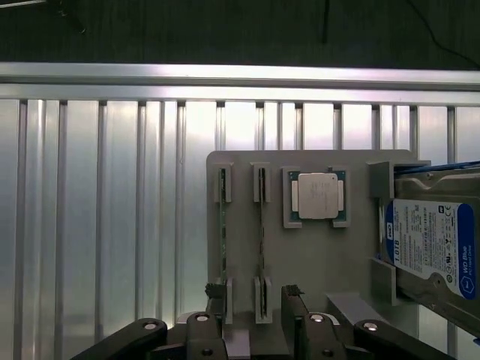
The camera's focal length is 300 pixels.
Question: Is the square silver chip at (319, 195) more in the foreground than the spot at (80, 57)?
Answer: yes

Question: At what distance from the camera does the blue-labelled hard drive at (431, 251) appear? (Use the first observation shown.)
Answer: Close to 21.1 centimeters.

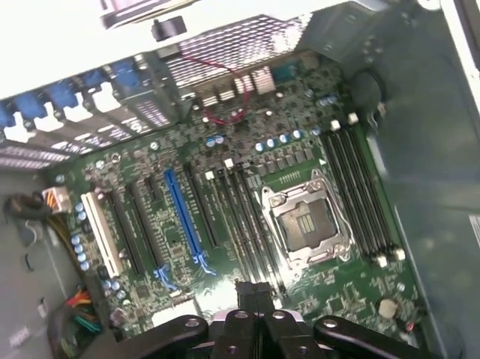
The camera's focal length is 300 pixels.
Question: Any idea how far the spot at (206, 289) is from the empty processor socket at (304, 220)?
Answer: Looks like 12.4 centimeters.

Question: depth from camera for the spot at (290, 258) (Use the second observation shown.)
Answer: It's about 30.4 centimeters away.

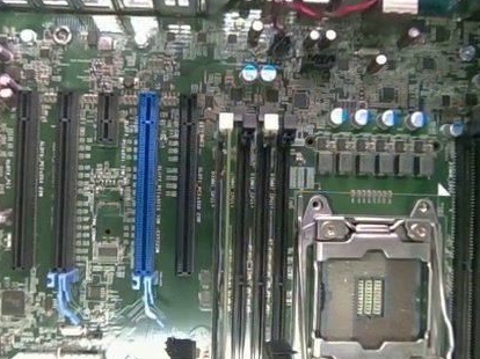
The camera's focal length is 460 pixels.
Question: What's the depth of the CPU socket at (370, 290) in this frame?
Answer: Its depth is about 23.8 centimeters.

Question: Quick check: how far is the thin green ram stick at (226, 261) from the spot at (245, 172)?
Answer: They're about 4.7 centimeters apart.

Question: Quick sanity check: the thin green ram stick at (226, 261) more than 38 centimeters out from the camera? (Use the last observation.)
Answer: no

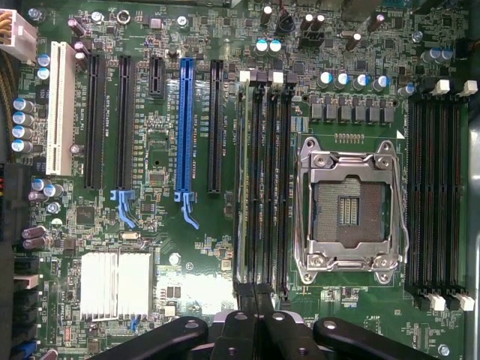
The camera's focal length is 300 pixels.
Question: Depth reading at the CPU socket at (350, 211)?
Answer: I'd say 20.8 centimeters.

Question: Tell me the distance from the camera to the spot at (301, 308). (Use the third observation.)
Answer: The depth is 23.5 centimeters.

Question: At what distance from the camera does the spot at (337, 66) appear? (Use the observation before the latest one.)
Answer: The depth is 24.3 centimeters.

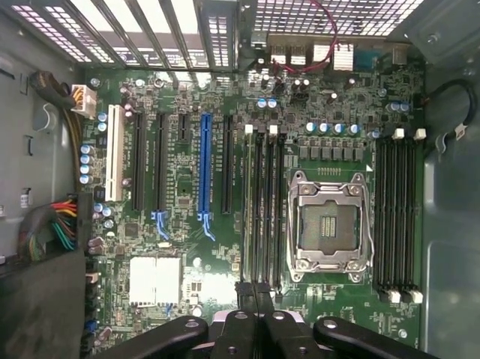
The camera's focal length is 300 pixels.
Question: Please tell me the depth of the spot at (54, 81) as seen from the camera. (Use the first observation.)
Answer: It's roughly 30.1 centimeters from the lens.

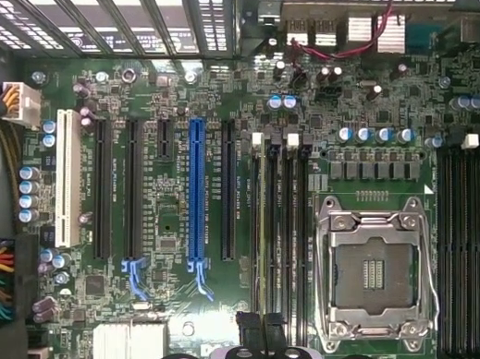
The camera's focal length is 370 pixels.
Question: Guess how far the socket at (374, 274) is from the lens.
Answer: Its depth is about 23.6 centimeters.

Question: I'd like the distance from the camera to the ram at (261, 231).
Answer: The depth is 23.5 centimeters.

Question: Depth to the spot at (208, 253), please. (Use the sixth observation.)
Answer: Estimated at 23.8 centimeters.

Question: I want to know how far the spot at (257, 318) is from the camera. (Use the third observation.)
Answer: Roughly 23.3 centimeters.

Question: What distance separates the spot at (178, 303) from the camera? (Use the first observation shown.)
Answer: I'd say 29.3 centimeters.

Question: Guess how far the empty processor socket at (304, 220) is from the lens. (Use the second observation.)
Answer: It's 30.8 centimeters away.

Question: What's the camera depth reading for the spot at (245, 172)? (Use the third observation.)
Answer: Close to 23.5 centimeters.

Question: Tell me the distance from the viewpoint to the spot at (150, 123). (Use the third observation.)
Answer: I'd estimate 22.5 centimeters.

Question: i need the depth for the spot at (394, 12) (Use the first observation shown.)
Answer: Maybe 118.8 centimeters.

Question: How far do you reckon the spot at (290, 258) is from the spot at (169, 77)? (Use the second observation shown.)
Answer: Around 20.7 centimeters, point to point.

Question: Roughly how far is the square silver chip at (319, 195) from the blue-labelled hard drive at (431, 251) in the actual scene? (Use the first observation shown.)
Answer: 10.0 centimeters or so.

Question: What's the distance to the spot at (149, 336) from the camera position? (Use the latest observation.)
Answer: Estimated at 22.8 centimeters.

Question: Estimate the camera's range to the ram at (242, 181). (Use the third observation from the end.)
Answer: The ram at (242, 181) sits about 20.6 centimeters away.

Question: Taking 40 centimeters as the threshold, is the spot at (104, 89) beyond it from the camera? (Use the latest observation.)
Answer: no

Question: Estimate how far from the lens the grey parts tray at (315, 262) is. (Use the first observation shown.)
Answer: Maybe 28.9 centimeters.

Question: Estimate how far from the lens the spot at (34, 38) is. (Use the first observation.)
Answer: It's about 112.9 centimeters away.

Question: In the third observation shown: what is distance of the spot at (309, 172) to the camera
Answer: The depth is 23.9 centimeters.

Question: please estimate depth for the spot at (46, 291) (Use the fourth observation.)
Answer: The depth is 19.9 centimeters.

